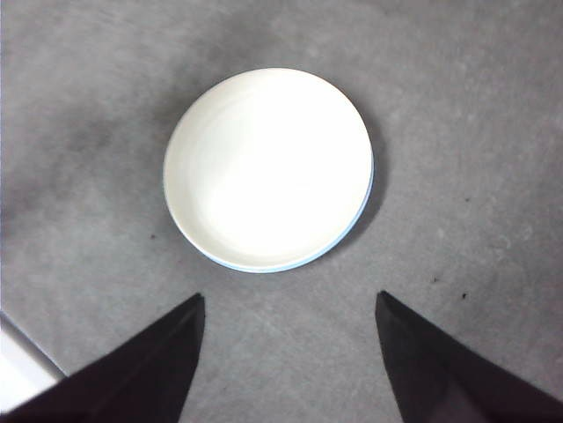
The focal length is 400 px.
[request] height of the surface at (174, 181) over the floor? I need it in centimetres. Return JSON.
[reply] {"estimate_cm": 2.5}
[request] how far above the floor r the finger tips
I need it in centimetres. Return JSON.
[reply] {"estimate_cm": 23.3}
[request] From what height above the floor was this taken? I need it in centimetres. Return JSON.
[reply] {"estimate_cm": 35.5}
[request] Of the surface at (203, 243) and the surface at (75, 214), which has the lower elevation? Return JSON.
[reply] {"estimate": "surface at (75, 214)"}
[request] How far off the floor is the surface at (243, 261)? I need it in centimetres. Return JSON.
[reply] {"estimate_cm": 2.1}
